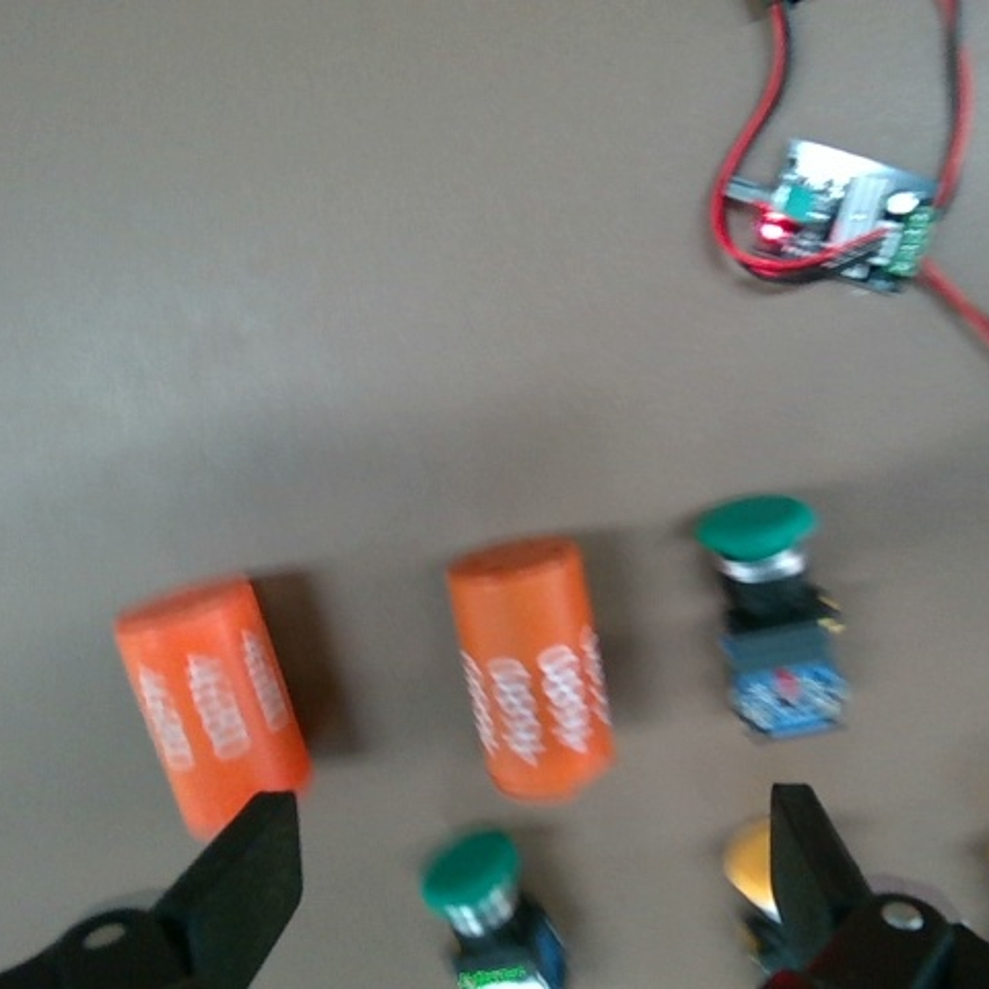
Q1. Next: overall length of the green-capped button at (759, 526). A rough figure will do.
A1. 4 centimetres

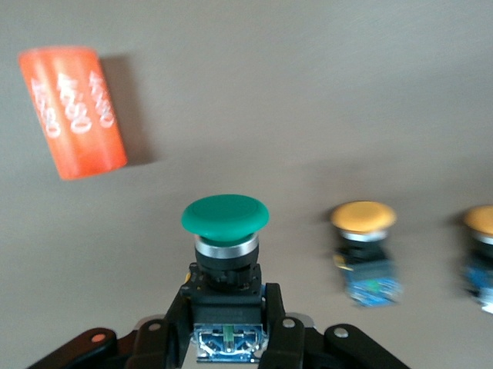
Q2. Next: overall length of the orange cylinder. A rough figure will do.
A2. 8 centimetres

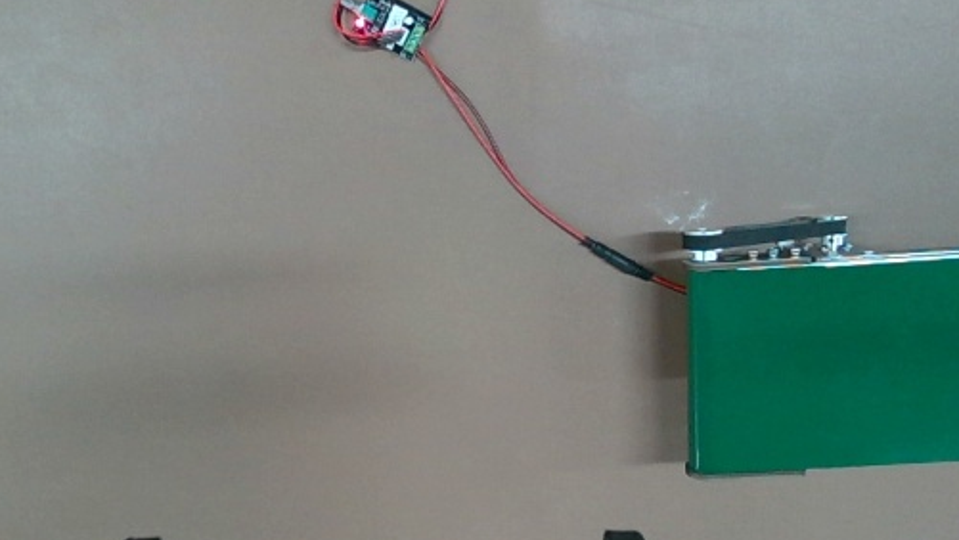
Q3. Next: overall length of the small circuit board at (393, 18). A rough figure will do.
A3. 5 centimetres

